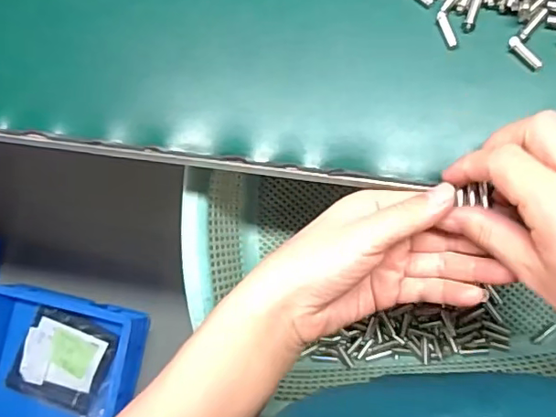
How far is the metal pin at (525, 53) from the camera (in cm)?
30.5
